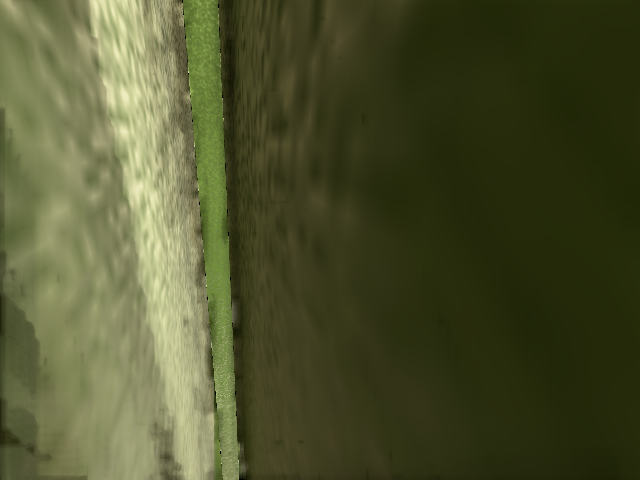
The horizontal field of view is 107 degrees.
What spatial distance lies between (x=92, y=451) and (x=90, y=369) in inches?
1.60

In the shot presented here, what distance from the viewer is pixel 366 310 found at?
6.3 cm

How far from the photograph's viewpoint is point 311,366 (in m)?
0.11

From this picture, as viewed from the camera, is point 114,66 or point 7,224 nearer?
point 7,224

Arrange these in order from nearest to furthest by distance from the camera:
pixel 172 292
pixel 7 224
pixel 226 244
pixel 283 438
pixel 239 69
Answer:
pixel 7 224
pixel 283 438
pixel 239 69
pixel 172 292
pixel 226 244

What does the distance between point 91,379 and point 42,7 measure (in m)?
0.18

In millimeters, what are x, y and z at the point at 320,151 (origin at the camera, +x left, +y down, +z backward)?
(0, -31, -85)

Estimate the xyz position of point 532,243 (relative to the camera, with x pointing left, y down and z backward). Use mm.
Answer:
(-26, 0, -29)

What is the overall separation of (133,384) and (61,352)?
0.10 metres

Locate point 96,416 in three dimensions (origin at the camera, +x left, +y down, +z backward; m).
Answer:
(0.119, 0.094, -0.127)

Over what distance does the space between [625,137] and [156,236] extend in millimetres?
331

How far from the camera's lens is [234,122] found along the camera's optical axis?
0.40 meters

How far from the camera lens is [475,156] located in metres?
0.04

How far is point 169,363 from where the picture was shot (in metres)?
0.30

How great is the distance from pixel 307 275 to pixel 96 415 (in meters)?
0.14

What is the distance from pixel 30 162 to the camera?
92mm

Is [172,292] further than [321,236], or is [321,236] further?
[172,292]

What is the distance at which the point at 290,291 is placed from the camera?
5.19 inches

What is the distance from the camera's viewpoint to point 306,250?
0.341 ft

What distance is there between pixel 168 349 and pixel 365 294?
0.33 metres

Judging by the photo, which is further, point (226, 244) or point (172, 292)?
point (226, 244)

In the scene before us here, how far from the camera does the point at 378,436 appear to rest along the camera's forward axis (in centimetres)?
6.1

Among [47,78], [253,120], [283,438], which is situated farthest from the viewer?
[253,120]
